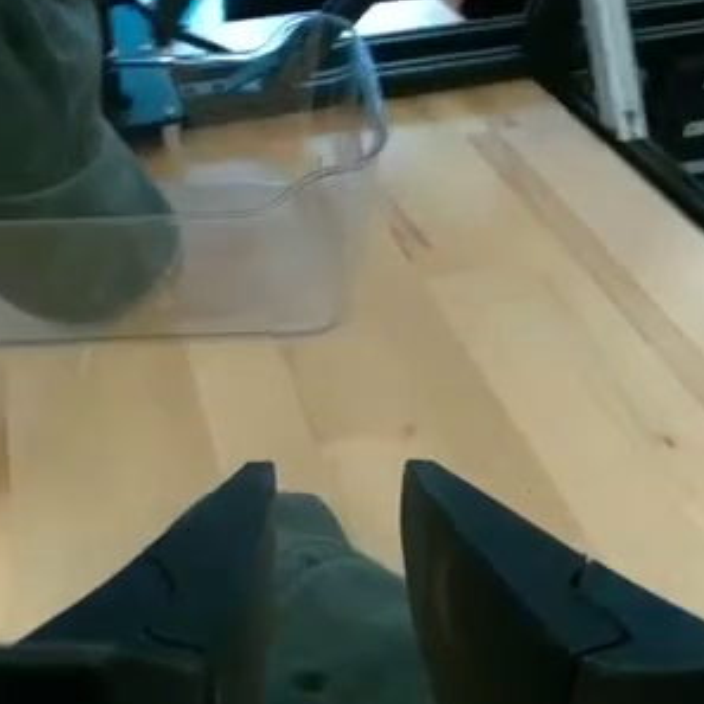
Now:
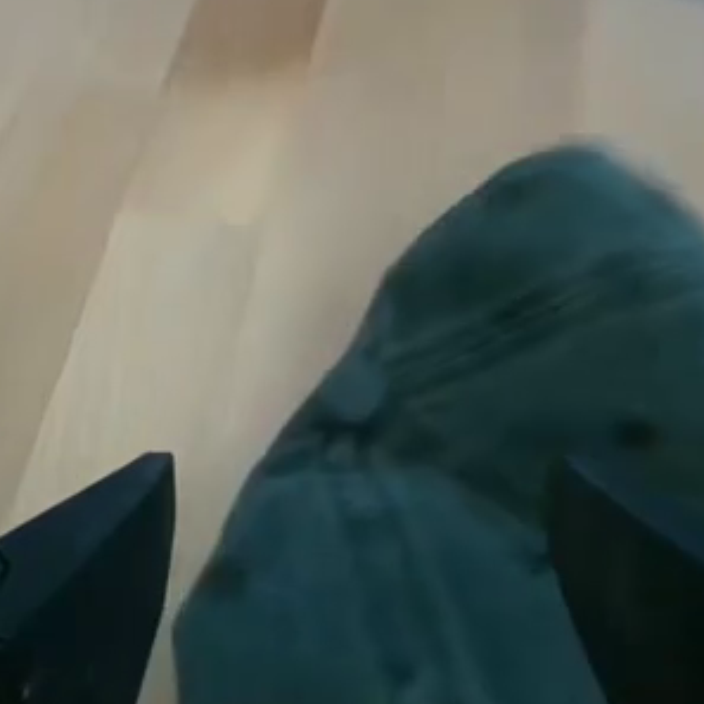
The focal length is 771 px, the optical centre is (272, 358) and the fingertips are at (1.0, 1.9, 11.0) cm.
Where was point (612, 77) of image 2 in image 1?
[227, 411]
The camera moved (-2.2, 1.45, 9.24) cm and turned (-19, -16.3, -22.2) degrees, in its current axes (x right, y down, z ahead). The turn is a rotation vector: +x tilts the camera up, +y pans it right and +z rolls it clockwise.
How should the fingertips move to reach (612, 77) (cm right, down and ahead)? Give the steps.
Match in image 1: (227, 411)
Lens distortion: small
With the camera's turn undone = (227, 411) rotated by (19, 16.3, 22.2) degrees = (482, 176)
Parallax in x = 482 - 612 = -130 px
Pixels from centre = 482 - 272 = 210 px
Depth = (focal length · move right - pixels from centre · move ahead) / parallax = (771 · (-2.2) - 210 · 9.24) / (-130) = (-1696.2 - 1940.4) / (-130) = -3636.6 / (-130) = 28.0 cm
Right of the camera ≈ 12.5 cm
Down from the camera ≈ -10.3 cm
From the fingertips = (right, down, depth) - fingertips = (12.5, -10.3, 28.0) - (1.0, 1.9, 11.0) = (11.5, -12.2, 17.0) cm
Is that point where the fingertips would close? no
